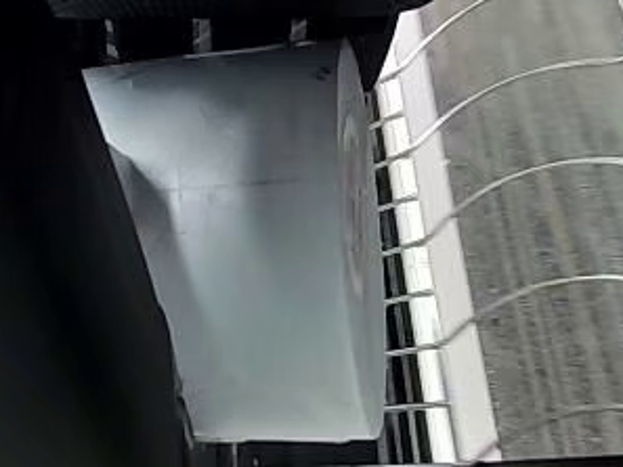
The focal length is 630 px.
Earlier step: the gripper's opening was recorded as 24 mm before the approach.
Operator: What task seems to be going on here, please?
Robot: The robot or hand-held gripper seems to be picking up or placing a pale, rounded object at a wire rack.
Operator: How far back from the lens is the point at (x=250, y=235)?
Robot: Approximately 3.7 inches.
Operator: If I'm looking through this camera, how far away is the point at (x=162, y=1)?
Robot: Approximately 3.1 inches.
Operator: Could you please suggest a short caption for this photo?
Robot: Pale roll-like object by a wire rack
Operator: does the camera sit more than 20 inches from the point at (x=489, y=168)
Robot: Yes.
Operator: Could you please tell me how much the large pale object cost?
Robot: I'm sorry, but its price can't be told from the photo.
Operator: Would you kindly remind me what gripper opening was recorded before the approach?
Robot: 24 mm
